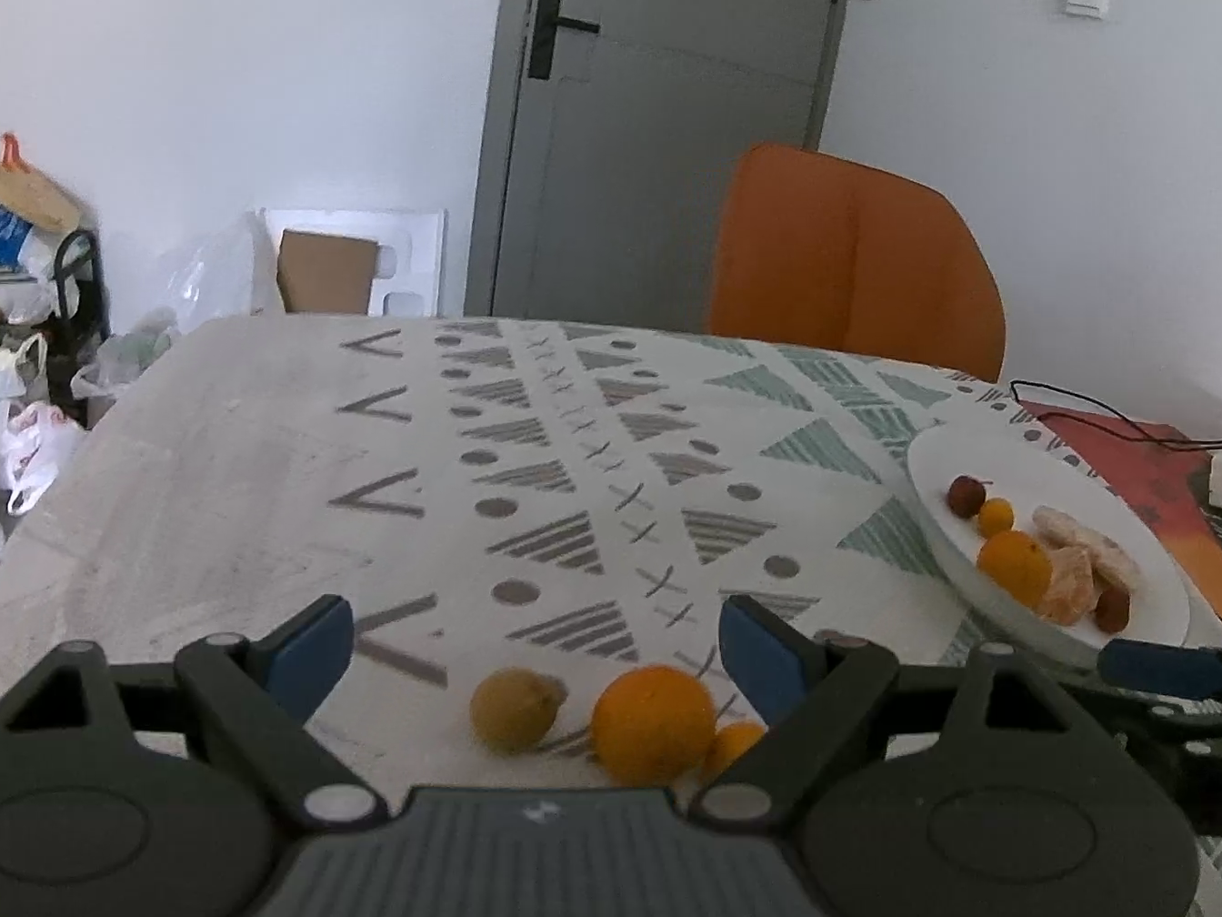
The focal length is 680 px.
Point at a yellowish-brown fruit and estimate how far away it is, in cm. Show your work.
Pixel: (513, 705)
Edges: (474, 690), (551, 727)
Apparent size = sqrt((551 - 474)^2 + (727 - 690)^2) = 85 px
True size: about 2.6 cm
Depth = focal length * true size / apparent size = 680 * 2.6 / 85 = 20.8 cm
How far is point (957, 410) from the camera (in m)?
0.483
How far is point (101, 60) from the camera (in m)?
1.206
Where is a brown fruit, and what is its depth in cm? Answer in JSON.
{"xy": [967, 491], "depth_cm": 33.9}
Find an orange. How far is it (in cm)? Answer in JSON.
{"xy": [655, 713], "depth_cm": 18.8}
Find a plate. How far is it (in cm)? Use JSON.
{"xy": [1024, 475], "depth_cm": 35.9}
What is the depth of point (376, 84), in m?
1.397
